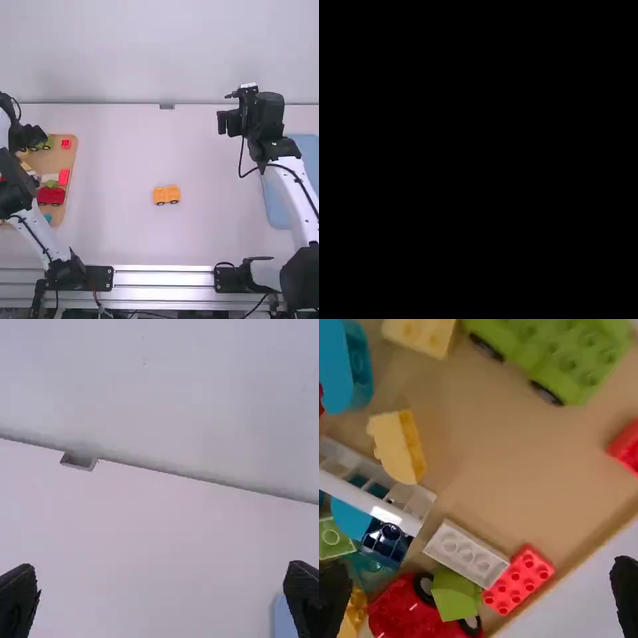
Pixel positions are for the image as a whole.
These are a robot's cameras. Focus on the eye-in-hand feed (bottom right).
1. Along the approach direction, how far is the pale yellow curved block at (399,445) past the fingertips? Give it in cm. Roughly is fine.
9
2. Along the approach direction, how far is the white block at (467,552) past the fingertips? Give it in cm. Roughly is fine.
9
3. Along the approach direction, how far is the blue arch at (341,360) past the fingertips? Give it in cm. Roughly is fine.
10
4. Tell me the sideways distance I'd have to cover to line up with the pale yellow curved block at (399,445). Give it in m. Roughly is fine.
0.05 left
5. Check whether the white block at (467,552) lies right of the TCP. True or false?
False
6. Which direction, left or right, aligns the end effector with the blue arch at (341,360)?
left
